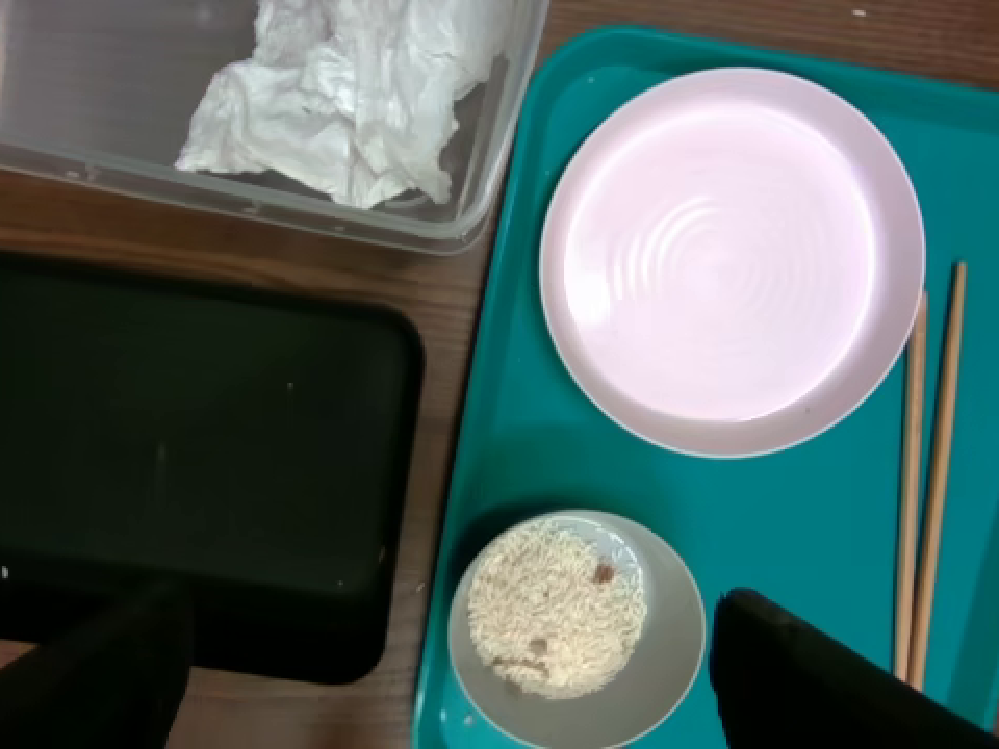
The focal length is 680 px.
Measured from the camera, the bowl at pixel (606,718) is 33.3 centimeters away.
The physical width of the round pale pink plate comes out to 18.3 centimeters.
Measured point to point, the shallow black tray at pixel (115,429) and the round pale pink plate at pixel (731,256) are 32.7 centimeters apart.
